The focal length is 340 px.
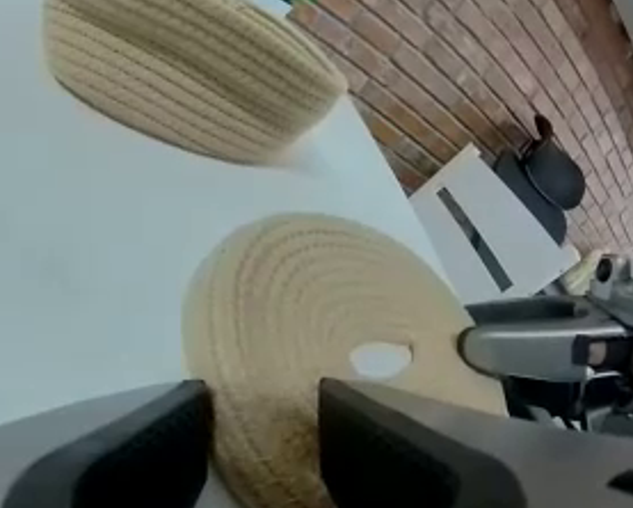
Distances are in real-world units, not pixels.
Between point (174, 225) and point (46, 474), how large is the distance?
0.422 ft

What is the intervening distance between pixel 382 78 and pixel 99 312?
847 millimetres

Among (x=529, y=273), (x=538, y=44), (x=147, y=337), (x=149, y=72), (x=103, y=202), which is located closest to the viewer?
(x=147, y=337)

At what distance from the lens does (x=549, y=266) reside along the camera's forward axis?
556 mm

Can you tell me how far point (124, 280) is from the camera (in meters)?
0.123

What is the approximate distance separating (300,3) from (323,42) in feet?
0.337

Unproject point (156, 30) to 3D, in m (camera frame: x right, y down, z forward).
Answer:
(-0.081, -0.115, 0.143)

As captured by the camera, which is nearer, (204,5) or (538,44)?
(204,5)

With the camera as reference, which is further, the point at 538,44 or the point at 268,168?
the point at 538,44

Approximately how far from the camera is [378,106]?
834mm

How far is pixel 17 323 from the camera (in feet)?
0.278

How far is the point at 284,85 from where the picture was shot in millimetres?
188

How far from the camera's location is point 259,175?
24.4 centimetres

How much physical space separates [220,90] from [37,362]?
0.532 feet

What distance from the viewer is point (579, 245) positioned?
56.10 inches

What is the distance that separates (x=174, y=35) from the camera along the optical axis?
147mm

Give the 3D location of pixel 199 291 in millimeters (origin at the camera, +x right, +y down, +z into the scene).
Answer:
(-49, 17, 143)

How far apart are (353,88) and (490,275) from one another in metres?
0.526

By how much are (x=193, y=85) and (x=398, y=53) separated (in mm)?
740

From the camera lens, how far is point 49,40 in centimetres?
13.9

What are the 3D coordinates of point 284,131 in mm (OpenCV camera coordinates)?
(-21, -84, 227)

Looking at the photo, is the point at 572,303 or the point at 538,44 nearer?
the point at 572,303

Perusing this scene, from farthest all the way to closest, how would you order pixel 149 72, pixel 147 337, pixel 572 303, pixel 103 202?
pixel 572 303 → pixel 149 72 → pixel 103 202 → pixel 147 337
